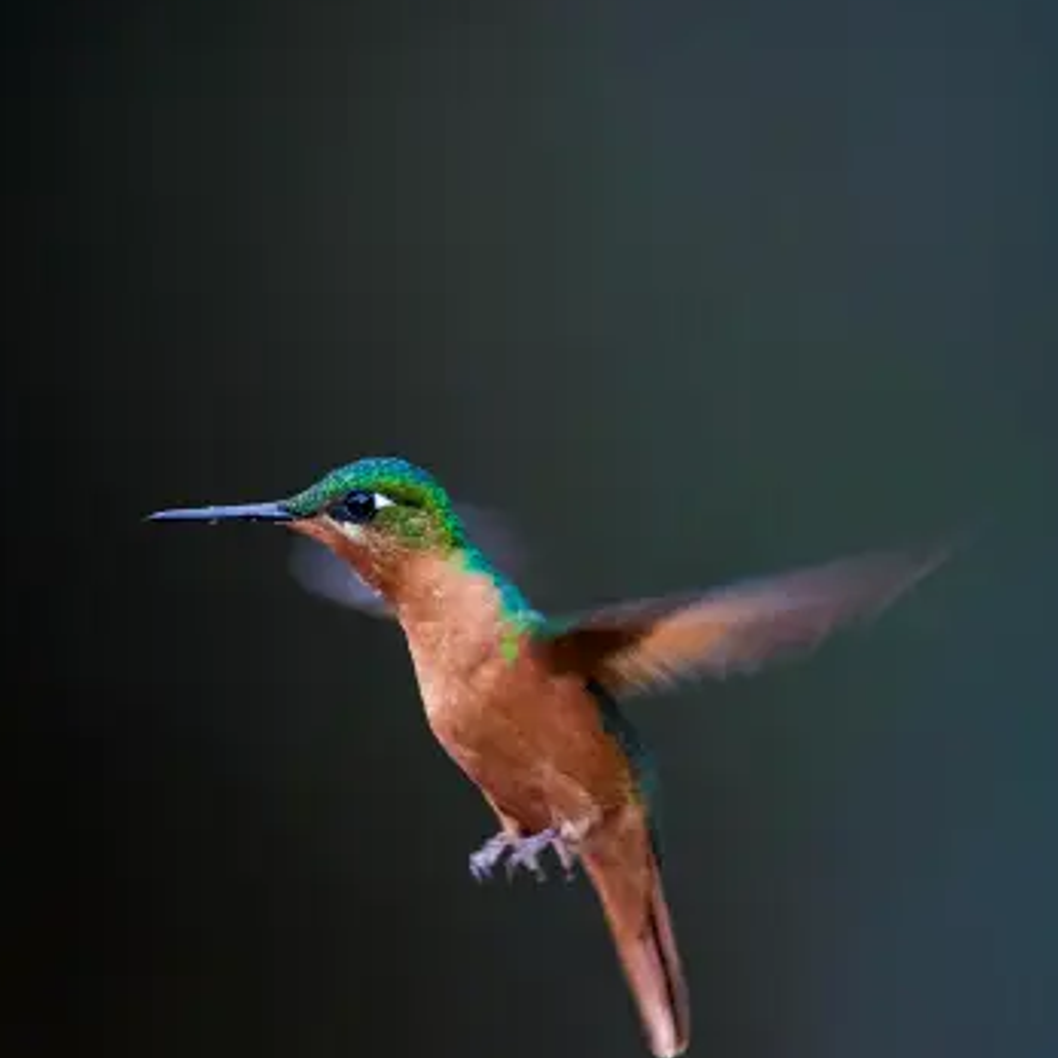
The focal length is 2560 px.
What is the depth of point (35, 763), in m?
0.562
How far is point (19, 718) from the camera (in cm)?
56.2
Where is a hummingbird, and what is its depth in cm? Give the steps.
Position in the image: (562, 684)
Opposite edges: (178, 507), (690, 1007)
Apparent size = √((690 - 178)² + (1007 - 507)²) = 716 px
Real size ≈ 10.4 cm
Distance from the camera = focal length × real size / apparent size = 2560 × 10.4 / 716 = 37.2 cm
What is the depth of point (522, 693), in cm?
37.2
